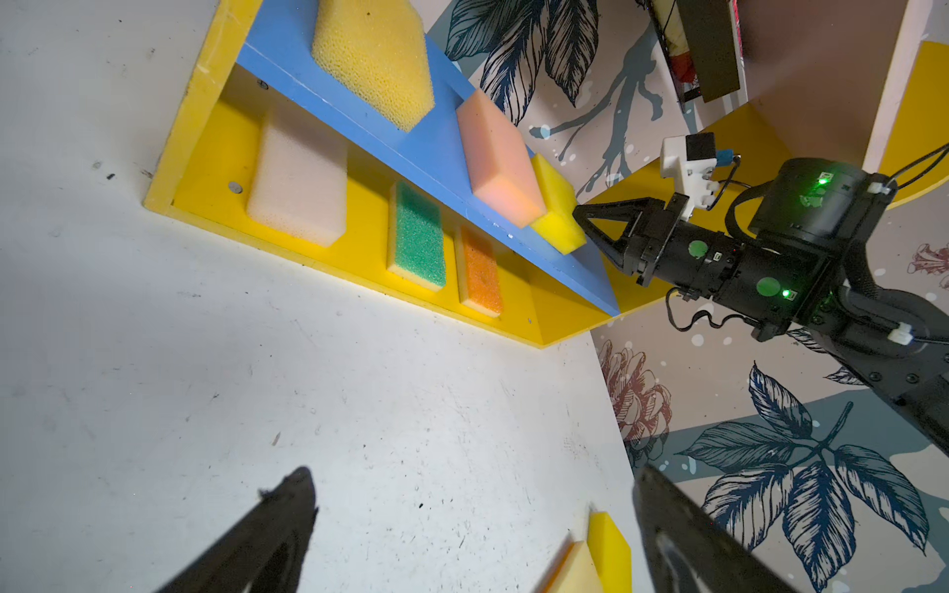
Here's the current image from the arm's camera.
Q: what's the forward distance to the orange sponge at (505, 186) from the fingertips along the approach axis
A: Approximately 21.5 centimeters
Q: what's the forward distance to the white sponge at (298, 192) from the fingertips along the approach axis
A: Approximately 21.8 centimeters
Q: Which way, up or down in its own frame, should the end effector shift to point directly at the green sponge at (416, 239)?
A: Down
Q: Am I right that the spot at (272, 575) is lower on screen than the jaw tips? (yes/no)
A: Yes
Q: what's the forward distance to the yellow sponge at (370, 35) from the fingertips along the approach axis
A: Approximately 17.3 centimeters
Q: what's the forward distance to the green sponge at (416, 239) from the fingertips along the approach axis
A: Approximately 30.1 centimeters
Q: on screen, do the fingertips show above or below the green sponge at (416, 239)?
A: Below
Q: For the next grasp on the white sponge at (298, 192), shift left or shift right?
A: Left
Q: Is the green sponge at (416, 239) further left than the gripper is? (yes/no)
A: Yes
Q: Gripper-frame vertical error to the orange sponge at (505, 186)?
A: 3.6 centimeters up
